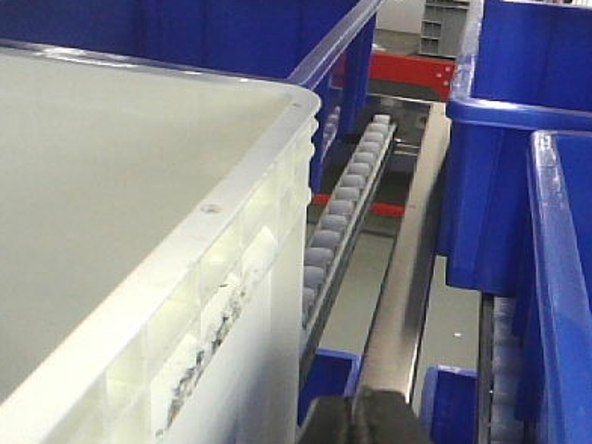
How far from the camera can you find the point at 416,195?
0.781m

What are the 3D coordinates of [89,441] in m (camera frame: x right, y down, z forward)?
(-0.048, 0.051, 0.178)

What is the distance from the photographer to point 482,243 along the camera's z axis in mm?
642

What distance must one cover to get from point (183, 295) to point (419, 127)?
37.08 inches

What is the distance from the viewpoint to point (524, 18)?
0.990m

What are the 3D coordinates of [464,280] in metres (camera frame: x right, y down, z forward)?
(0.148, 0.051, 0.645)

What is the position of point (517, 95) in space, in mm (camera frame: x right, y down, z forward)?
(304, -174, 1016)

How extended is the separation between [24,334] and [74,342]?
1.065 feet

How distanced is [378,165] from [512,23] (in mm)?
266

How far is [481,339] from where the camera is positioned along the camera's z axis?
1.948 ft

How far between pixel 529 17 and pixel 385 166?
27.6 cm

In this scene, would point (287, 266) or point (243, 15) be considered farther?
point (243, 15)

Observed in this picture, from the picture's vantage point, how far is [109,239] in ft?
1.473

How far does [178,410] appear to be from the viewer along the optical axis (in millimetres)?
239

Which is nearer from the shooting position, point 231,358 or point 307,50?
point 231,358

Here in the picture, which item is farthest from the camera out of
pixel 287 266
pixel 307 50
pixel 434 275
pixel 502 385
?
pixel 307 50

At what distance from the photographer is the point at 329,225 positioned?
2.519 feet

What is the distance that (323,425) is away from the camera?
102 mm

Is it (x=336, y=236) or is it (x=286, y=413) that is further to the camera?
(x=336, y=236)

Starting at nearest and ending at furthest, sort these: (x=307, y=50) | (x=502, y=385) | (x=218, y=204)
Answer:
(x=218, y=204)
(x=502, y=385)
(x=307, y=50)

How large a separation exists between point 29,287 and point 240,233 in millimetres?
248

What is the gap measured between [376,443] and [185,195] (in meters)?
0.338

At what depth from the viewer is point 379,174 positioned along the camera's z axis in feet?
3.167
